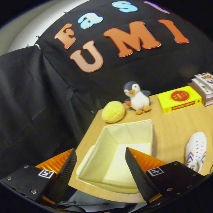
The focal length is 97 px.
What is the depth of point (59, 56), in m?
0.831
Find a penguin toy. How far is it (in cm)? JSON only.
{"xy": [138, 97], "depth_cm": 54.9}
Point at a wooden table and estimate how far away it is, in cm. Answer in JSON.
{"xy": [173, 127], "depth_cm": 35.6}
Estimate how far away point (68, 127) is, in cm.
104.1
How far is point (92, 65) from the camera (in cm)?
79.1
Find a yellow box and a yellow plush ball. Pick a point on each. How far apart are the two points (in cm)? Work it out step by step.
Yellow box: pixel (179, 99), depth ≈ 41.4 cm
Yellow plush ball: pixel (113, 112), depth ≈ 59.7 cm
Gap across the image ≈ 38.2 cm
Depth gap = 59.7 - 41.4 = 18.3 cm
Total distance = √(gap across the image² + depth gap²) = √(38.2² + 18.3²) = 42.4 cm
